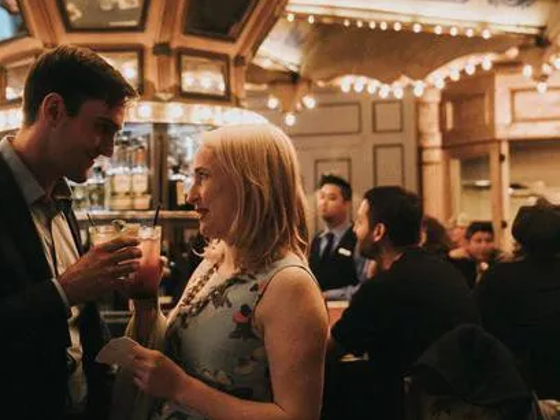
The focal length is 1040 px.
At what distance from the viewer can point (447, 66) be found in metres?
8.44

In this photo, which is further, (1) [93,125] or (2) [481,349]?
(2) [481,349]

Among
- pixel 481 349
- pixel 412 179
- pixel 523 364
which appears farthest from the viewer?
pixel 412 179

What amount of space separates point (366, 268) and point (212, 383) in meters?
4.49

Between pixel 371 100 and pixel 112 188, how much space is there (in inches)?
260

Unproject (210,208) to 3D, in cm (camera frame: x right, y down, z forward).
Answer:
(-14, 0, 206)

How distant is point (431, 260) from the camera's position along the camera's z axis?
3649mm

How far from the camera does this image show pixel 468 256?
8.03m

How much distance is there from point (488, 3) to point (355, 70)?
1.59 meters

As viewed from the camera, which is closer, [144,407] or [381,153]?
[144,407]

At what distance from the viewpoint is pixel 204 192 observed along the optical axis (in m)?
2.06

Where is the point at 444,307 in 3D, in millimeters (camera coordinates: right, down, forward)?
(547, 323, 3487)

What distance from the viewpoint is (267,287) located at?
1.98 meters

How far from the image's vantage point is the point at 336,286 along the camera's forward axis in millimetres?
6325

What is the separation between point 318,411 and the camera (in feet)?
6.52

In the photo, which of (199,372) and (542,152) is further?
(542,152)

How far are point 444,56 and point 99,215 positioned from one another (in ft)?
12.6

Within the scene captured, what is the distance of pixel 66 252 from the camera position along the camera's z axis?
7.36ft

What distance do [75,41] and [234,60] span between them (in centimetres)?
94

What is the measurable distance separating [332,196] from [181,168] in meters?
0.97

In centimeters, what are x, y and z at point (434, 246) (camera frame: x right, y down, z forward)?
(93, 22, 629)

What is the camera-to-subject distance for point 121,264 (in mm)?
1956

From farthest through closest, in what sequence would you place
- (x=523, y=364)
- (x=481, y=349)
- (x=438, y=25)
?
(x=438, y=25) → (x=523, y=364) → (x=481, y=349)
